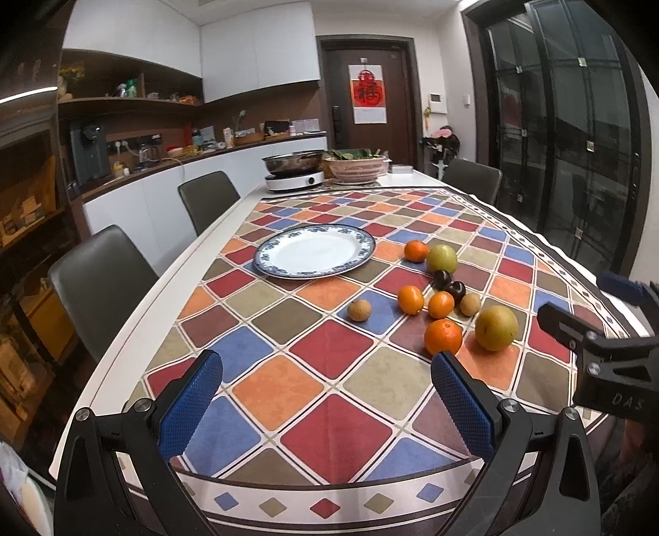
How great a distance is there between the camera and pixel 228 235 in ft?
1.971

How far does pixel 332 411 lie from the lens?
0.197 meters

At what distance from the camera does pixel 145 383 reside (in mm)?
218

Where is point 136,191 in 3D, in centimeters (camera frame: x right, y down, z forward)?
(-86.5, -40.2, 85.8)

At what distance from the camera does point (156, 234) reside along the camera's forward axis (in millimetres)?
1018

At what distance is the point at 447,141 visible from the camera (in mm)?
1853

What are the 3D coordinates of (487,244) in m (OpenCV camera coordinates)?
(0.325, -0.073, 0.434)

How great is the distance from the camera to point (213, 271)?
437 mm

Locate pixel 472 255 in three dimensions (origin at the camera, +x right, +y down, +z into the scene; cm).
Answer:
(26.2, -4.4, 40.1)

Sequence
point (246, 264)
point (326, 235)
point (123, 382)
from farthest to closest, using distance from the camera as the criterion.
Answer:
point (326, 235) → point (246, 264) → point (123, 382)

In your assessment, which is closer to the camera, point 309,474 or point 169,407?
point 169,407

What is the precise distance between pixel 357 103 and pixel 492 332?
2.604 metres

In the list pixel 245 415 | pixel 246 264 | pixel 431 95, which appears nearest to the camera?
pixel 245 415

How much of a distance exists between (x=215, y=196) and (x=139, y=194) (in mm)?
386

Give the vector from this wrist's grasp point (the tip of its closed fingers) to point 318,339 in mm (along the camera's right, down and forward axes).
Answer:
(-9, 30, 143)

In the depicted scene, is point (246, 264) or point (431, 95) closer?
point (246, 264)

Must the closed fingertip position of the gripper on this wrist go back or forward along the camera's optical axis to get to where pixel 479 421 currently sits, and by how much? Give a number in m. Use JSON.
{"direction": "back", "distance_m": 0.069}

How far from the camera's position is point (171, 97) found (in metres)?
1.446

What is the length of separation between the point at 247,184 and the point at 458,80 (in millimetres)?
2161

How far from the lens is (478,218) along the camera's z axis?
563mm

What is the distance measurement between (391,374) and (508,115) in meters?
2.127

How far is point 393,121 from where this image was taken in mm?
2164

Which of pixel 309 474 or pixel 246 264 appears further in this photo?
pixel 246 264

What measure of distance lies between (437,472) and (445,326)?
13.6 centimetres

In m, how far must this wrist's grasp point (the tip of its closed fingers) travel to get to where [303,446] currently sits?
0.106

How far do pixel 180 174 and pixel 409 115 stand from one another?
2218 millimetres

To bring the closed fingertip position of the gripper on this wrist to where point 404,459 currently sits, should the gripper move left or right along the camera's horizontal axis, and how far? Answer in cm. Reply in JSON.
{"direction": "right", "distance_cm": 5.9}
